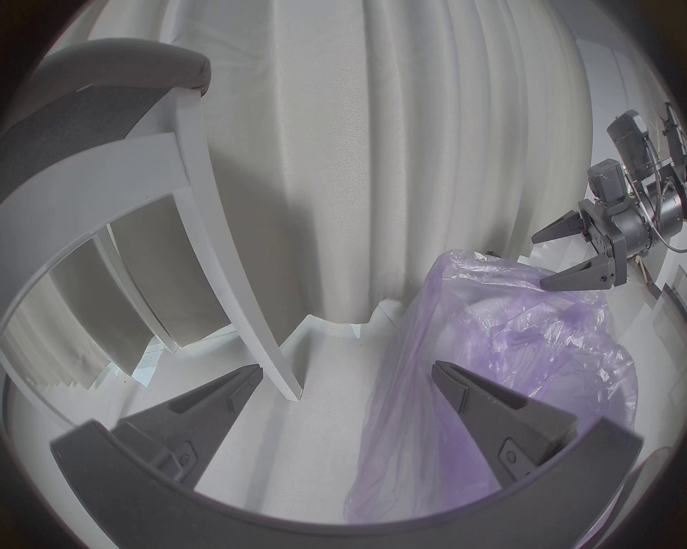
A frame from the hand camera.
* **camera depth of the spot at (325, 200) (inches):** 10.8
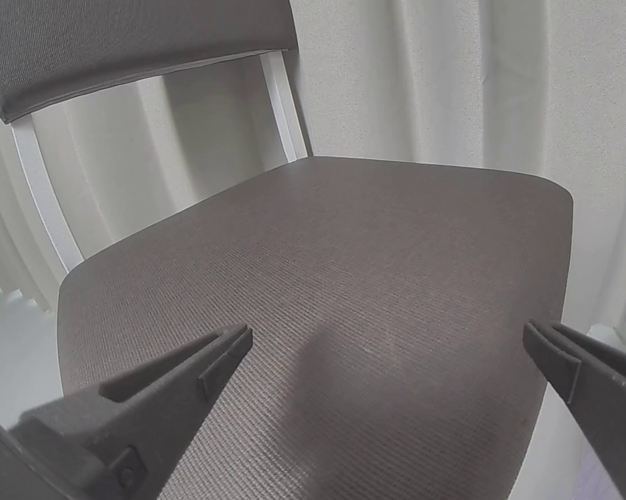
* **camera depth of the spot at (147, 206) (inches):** 21.2
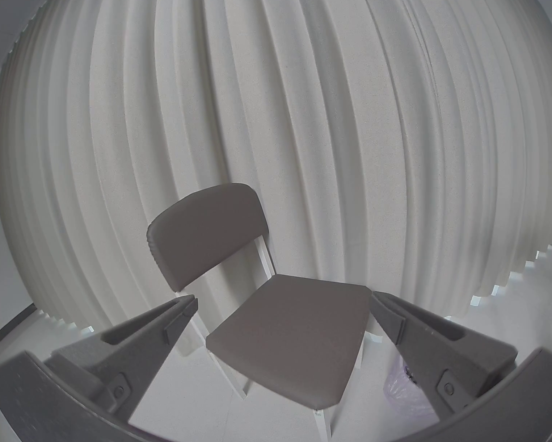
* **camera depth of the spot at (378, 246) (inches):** 25.2
